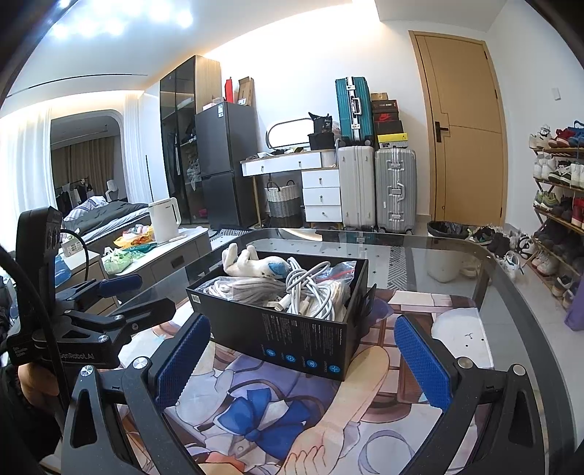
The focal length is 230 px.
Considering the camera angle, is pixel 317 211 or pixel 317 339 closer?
pixel 317 339

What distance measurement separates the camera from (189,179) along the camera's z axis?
2.541 metres

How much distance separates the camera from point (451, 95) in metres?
1.448

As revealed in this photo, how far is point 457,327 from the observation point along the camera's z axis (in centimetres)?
22.0

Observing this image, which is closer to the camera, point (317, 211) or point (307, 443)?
point (307, 443)

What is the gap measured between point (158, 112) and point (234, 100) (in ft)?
4.058

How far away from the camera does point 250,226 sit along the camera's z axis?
8.110ft

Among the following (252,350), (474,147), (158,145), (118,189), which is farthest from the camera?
(118,189)

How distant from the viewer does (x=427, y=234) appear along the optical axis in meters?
1.772

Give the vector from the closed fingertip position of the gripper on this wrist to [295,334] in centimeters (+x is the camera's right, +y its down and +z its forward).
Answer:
(-0.8, 3.2, 5.0)

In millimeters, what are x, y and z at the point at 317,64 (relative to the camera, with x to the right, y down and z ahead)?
(153, -2043, 1793)

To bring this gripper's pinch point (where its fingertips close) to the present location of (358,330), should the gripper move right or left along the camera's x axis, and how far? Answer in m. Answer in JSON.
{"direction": "right", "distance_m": 0.057}

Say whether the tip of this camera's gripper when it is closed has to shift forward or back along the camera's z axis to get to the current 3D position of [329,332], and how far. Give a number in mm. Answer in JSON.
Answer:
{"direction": "forward", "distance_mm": 36}

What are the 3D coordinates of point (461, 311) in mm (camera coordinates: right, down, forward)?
(217, 80, 243)

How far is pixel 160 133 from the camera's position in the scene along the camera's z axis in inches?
92.59

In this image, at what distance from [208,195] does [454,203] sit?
2743 millimetres

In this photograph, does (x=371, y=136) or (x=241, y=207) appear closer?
(x=371, y=136)

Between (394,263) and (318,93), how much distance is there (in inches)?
90.20

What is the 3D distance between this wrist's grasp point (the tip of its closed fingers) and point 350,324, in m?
0.057

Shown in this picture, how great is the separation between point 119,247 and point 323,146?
1768 millimetres

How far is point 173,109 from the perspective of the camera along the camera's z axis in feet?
7.074

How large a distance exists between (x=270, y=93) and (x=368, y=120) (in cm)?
130.9

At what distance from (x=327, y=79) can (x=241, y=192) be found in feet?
5.155

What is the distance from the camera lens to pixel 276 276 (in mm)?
248

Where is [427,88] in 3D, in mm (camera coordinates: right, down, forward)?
(1245, -1638, 1522)

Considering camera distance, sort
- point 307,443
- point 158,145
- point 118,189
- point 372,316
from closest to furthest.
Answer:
point 307,443 → point 372,316 → point 158,145 → point 118,189

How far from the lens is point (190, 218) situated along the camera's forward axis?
2.809 meters
